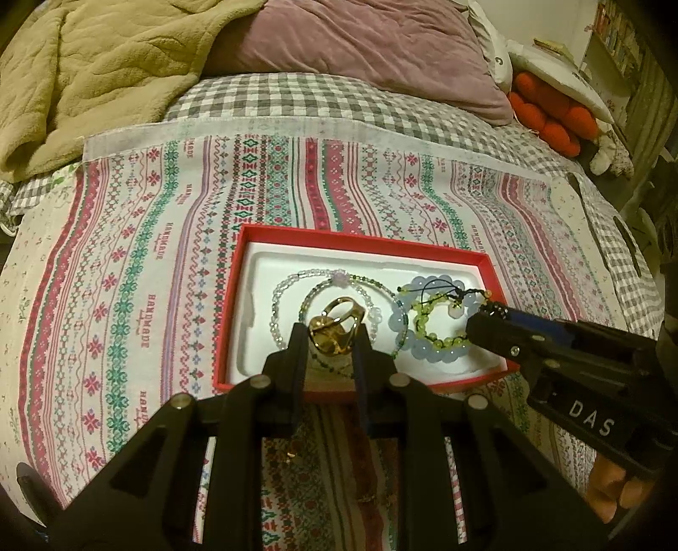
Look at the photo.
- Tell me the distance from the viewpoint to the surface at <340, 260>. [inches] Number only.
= 6.5
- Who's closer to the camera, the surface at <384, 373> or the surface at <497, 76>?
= surface at <384, 373>
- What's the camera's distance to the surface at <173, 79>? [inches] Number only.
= 11.6
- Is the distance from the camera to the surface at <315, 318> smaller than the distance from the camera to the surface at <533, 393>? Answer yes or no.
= No.
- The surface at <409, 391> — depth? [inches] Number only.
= 2.9
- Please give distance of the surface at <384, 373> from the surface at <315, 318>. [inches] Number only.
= 2.1
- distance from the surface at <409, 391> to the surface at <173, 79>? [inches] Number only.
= 19.9
